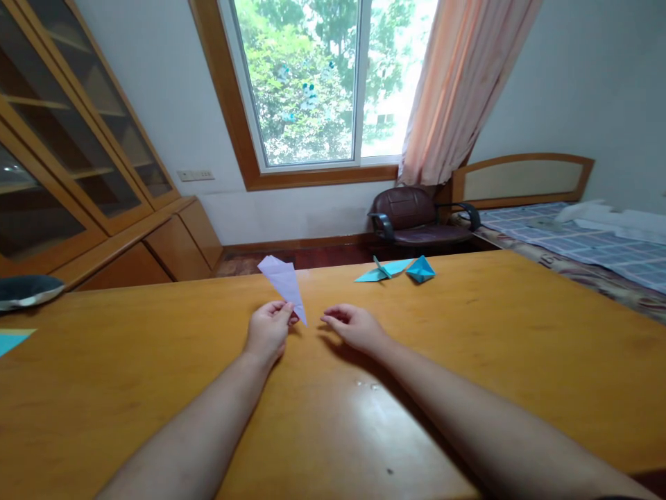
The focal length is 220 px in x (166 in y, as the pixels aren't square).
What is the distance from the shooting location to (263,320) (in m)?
0.35

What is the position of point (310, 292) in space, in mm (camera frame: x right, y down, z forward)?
(-58, 143, 539)

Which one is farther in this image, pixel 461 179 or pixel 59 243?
pixel 461 179

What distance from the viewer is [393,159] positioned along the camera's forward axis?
1748mm

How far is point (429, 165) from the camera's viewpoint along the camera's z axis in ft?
5.33

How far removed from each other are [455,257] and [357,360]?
1.625ft

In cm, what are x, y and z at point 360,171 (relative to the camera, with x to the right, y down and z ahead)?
(19.5, -77.9, 166.2)

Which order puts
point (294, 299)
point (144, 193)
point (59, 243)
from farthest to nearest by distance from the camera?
point (144, 193) → point (59, 243) → point (294, 299)

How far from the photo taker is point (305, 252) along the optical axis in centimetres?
192.5

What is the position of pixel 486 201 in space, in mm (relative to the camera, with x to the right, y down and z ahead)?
(1183, -506, 1847)

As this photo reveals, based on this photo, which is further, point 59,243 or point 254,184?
point 254,184

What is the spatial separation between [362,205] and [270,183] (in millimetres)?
783

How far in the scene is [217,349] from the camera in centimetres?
38.9

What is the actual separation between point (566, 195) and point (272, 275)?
251.7 centimetres

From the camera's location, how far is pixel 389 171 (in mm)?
1744

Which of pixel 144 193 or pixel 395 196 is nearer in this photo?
pixel 144 193

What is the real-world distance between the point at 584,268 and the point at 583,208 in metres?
1.02

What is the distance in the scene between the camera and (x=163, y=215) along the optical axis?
1139mm

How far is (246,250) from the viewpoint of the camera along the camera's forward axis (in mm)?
1899

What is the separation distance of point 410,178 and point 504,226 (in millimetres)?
779

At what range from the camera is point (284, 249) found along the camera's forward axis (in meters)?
1.91

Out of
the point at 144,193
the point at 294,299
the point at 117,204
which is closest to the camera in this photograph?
the point at 294,299

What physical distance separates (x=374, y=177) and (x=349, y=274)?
146.4cm
